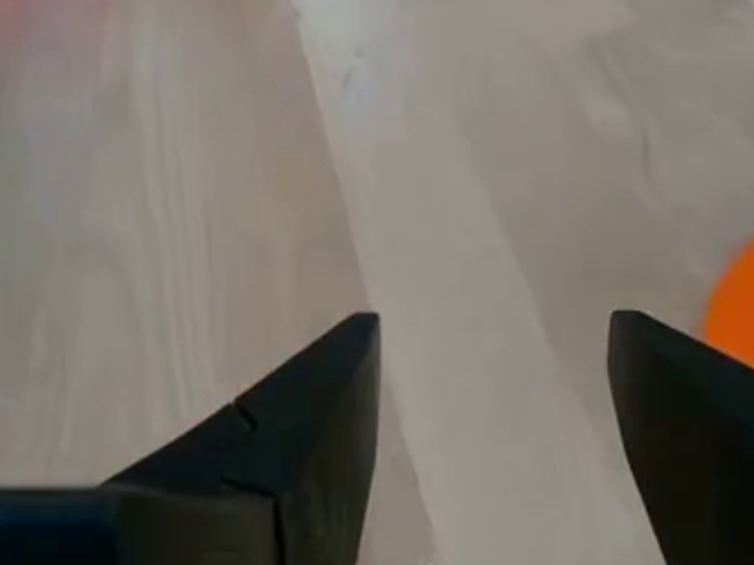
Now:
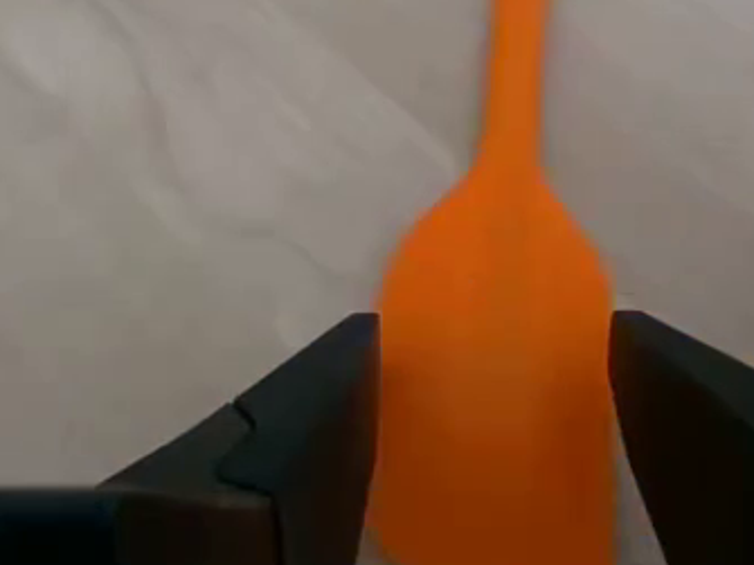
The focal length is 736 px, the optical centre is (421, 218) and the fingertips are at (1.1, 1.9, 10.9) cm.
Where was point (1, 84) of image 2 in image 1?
[573, 118]
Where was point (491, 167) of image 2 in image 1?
out of view
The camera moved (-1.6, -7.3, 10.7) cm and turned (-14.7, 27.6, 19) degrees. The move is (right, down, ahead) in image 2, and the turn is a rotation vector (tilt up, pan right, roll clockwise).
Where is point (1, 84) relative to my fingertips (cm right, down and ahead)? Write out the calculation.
Same point in image 1: (573, 118)
Lens distortion: small
Without the rotation = (573, 118) rotated by (14.7, -27.6, -19) degrees = (132, -80)
Shift in y = -80 − 84 = -164 px
Pixels from centre = -80 − 218 = -298 px
Depth = (focal length × move down − pixels from centre × move ahead) ÷ shift = (736 × (-7.3) − (-298) × 10.7) ÷ (-164) = (-5372.8 − (-3188.6)) ÷ (-164) = -2184.2 ÷ (-164) = 13.3 cm
Right of the camera = (x − centre x) × depth ÷ focal length = (1 − 421) × 13.3 ÷ 736 = -7.6 cm
Down from the camera = (y − centre y) × depth ÷ focal length = (84 − 218) × 13.3 ÷ 736 = -2.4 cm
From the fingertips = (right, down, depth) − fingertips = (-7.6, -2.4, 13.3) − (1.1, 1.9, 10.9) = (-8.7, -4.3, 2.4) cm
Would closing now pinch that exact spot? no
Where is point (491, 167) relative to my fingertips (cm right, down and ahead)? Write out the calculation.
Same point in image 1: out of view, so can't triangulate
Estimated depth ≈ 13.1 cm
Right of the camera = (x − centre x) × depth ÷ focal length = (491 − 421) × 13.1 ÷ 736 = 1.2 cm
Down from the camera = (y − centre y) × depth ÷ focal length = (167 − 218) × 13.1 ÷ 736 = -0.9 cm
From the fingertips = (right, down, depth) − fingertips = (1.2, -0.9, 13.1) − (1.1, 1.9, 10.9) = (0.1, -2.8, 2.2) cm
Would closing now pinch that exact spot? no
